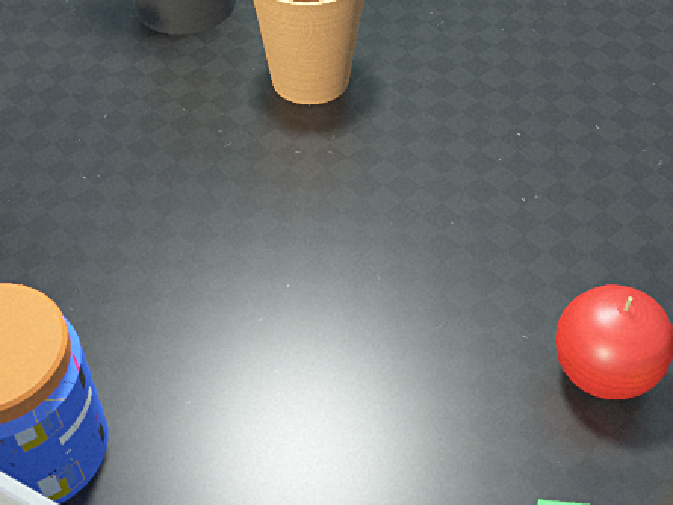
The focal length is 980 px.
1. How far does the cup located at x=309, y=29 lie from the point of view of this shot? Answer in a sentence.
The z-distance from the camera to the cup located at x=309, y=29 is 70.1 cm.
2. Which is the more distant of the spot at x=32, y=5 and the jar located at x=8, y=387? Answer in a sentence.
Of the spot at x=32, y=5 and the jar located at x=8, y=387, the more remote from the camera is the spot at x=32, y=5.
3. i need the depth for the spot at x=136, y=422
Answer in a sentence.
The distance between the lens and the spot at x=136, y=422 is 58.0 cm.
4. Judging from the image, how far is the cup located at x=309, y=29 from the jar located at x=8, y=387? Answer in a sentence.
Taking depth into account, the cup located at x=309, y=29 and the jar located at x=8, y=387 are 35.0 cm apart.
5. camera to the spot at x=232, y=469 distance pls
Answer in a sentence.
The spot at x=232, y=469 lies at roughly 56.0 cm from the camera.
